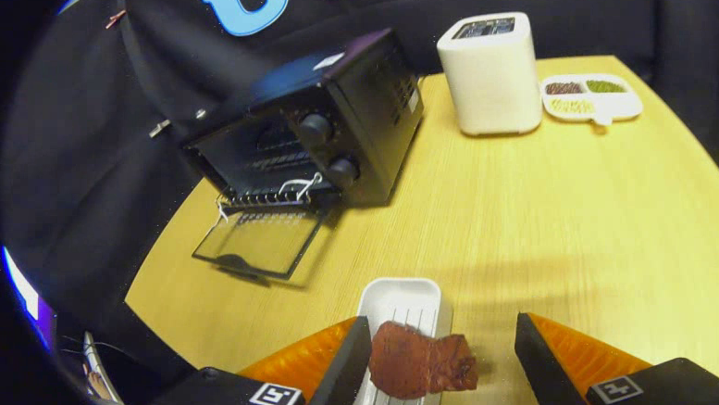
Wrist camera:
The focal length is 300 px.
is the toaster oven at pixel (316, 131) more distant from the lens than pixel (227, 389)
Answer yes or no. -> Yes.
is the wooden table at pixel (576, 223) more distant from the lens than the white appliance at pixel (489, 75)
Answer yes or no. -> No.
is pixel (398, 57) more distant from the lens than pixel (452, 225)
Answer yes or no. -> Yes.
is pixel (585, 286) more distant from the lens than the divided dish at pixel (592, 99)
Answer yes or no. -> No.
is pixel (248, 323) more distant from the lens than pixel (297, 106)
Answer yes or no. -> Yes.
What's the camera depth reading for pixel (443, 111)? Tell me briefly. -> The depth is 20.4 in.
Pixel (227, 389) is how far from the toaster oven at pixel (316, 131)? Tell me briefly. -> Looks like 10.6 in.
